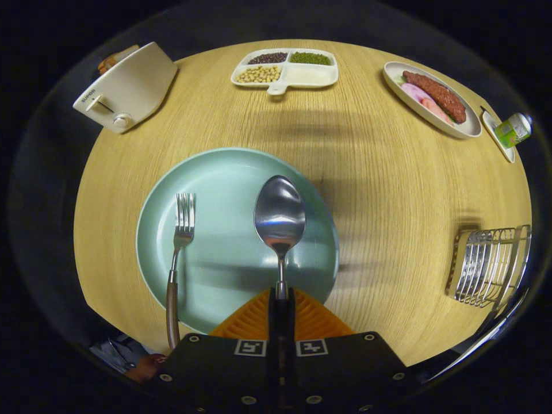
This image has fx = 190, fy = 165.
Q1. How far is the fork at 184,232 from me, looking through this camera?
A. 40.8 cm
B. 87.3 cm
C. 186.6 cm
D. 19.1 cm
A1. D. 19.1 cm

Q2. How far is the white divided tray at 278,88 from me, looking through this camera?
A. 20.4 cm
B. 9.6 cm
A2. A. 20.4 cm

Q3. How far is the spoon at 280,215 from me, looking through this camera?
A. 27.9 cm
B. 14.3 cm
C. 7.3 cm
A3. B. 14.3 cm

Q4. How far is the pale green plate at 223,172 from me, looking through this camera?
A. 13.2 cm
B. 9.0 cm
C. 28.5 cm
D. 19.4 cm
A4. D. 19.4 cm

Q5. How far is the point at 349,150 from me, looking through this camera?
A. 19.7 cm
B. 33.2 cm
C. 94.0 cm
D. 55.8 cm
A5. A. 19.7 cm

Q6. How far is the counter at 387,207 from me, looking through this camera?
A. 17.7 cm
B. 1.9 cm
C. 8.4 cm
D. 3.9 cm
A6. A. 17.7 cm

